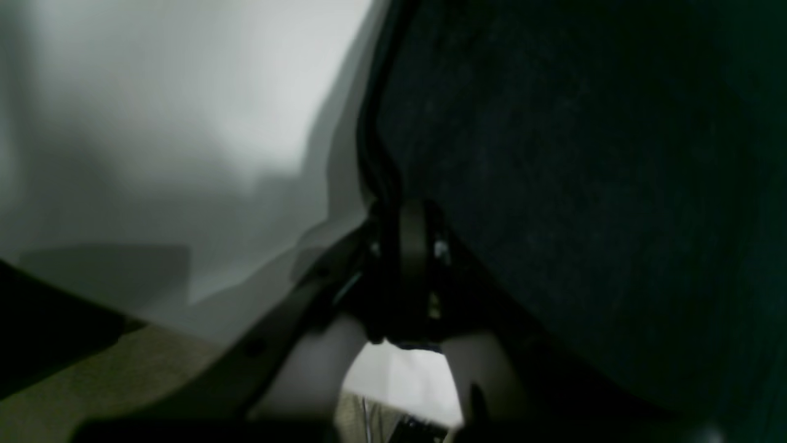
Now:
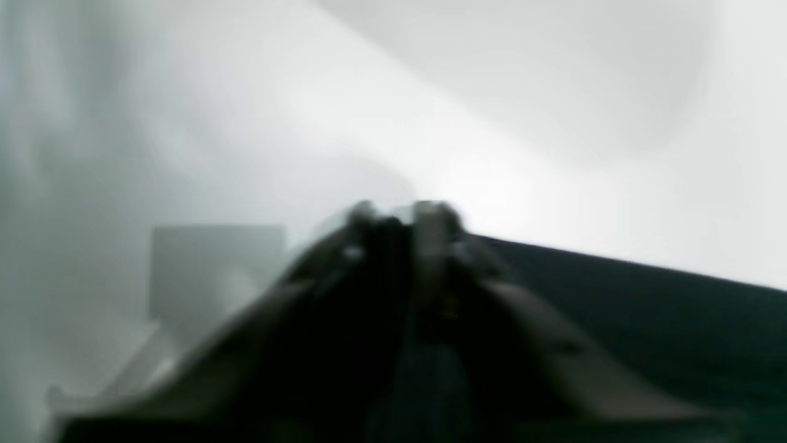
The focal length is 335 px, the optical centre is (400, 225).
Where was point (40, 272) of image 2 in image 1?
out of view
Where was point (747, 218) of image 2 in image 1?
out of view
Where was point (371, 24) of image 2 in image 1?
out of view
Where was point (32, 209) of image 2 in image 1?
out of view
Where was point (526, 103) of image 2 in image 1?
out of view
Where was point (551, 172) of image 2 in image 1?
out of view
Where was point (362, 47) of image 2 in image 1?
out of view
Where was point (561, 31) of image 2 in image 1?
out of view
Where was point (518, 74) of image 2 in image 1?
out of view
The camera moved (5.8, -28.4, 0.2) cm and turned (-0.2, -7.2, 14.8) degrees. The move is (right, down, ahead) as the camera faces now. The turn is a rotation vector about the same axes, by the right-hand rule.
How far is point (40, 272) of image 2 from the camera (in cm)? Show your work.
In image 1: out of view, so can't triangulate
Depth ≈ 12.5 cm
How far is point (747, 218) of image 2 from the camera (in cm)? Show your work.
In image 1: out of view, so can't triangulate
Depth ≈ 11.6 cm
